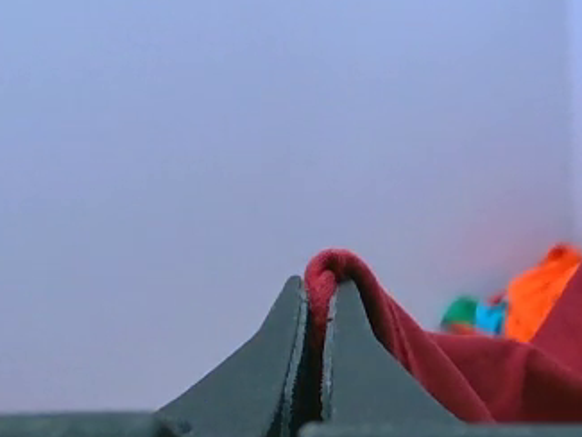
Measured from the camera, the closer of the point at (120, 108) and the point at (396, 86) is the point at (120, 108).
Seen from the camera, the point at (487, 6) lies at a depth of 92 cm.
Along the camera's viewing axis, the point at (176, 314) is 78 cm out.
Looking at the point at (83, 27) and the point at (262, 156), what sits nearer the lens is the point at (83, 27).
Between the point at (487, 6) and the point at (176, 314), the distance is 57 cm.
